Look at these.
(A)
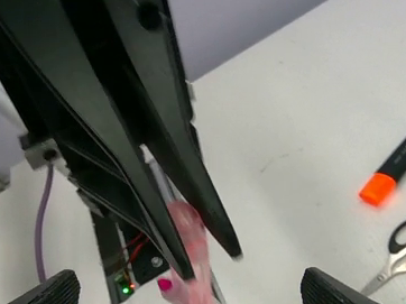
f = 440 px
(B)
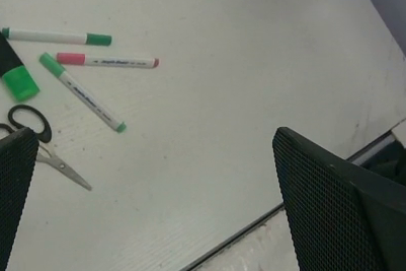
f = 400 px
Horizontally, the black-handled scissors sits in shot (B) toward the left.
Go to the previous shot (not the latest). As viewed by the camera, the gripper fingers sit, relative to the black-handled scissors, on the left.
